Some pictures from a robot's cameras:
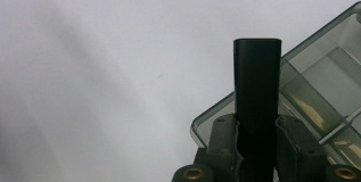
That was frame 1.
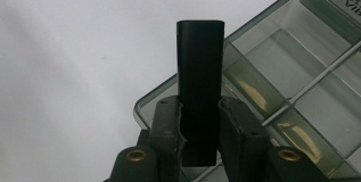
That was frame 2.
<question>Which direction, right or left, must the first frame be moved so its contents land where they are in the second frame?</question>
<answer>left</answer>
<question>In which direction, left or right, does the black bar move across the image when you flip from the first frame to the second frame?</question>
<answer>left</answer>
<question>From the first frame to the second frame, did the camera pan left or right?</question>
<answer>right</answer>
